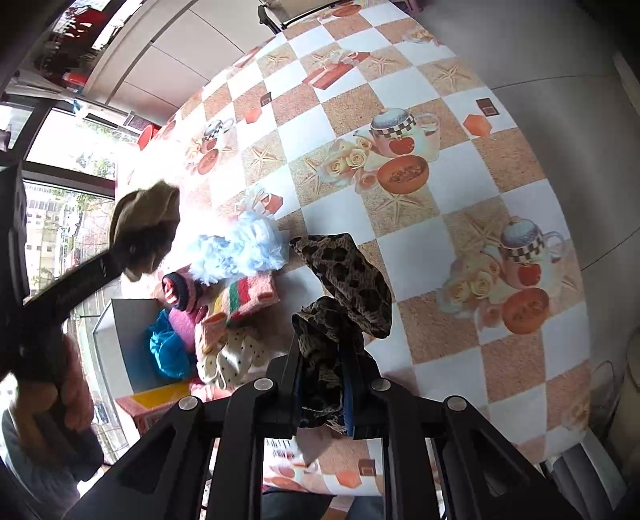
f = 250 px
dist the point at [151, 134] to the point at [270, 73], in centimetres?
131.4 centimetres

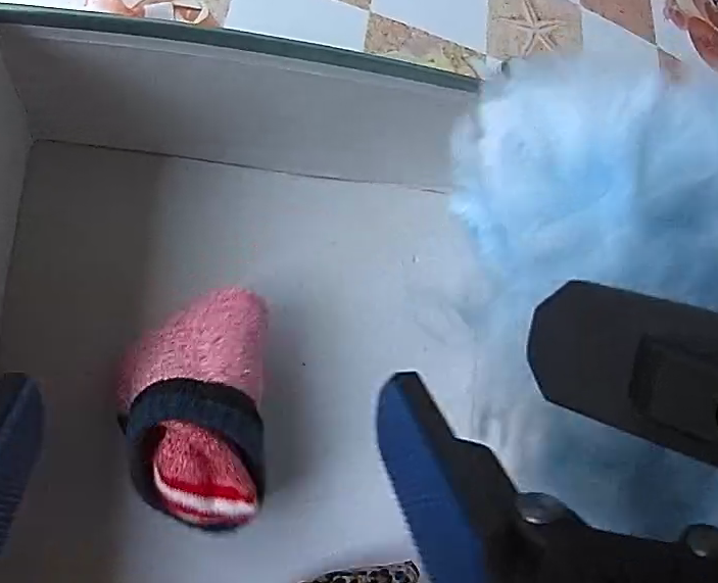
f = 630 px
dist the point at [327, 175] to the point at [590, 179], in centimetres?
17.5 centimetres

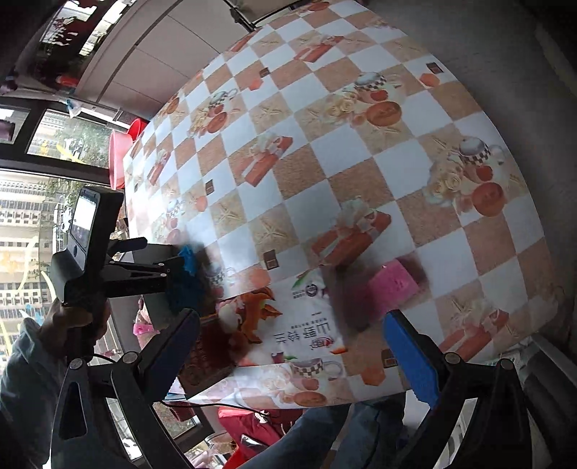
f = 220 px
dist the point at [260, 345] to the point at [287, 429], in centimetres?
59.1 centimetres

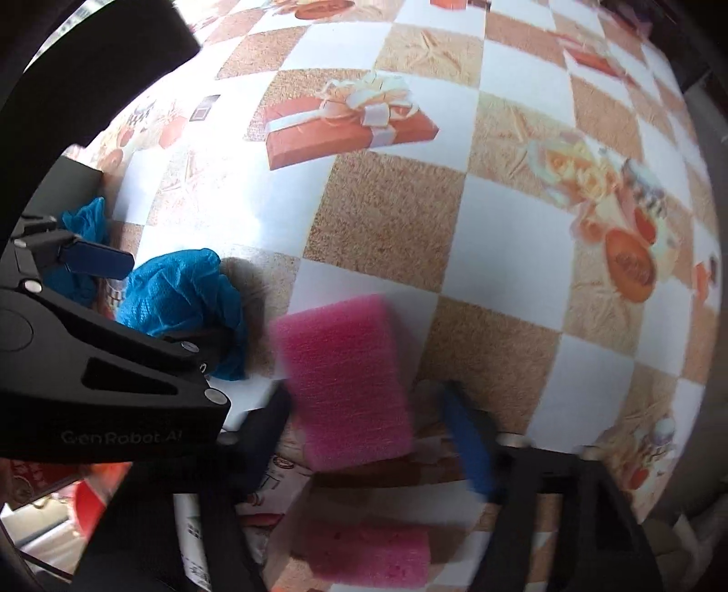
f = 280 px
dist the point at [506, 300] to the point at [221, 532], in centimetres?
13.6 centimetres

